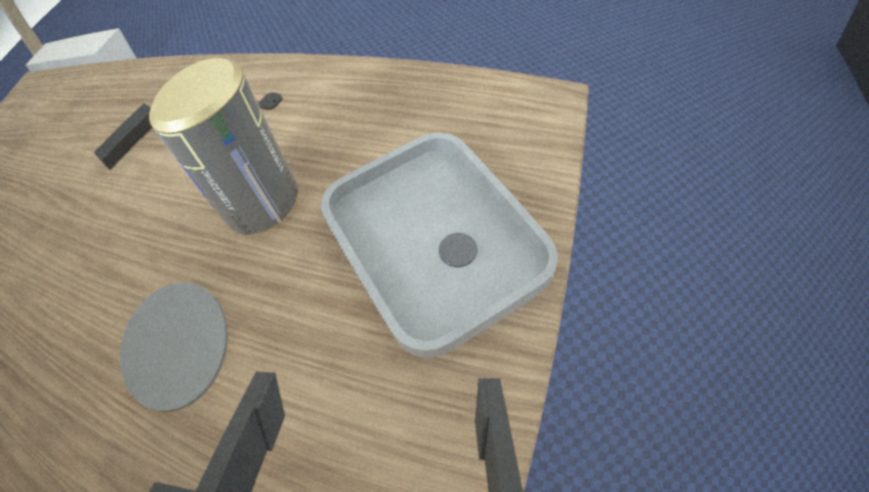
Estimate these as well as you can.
For alignment with the key at 269,100, the direction of travel is left.
The horizontal and vertical correction to target the block at 124,137 is 30 cm to the left and 7 cm up.
For pointing at the key at 269,100, the required shift in the wrist image is up.
The coin at 457,249 lies to the gripper's right.
Only counting the approach direction, the tray at 409,234 is forward of the fingertip plane by 18 cm.
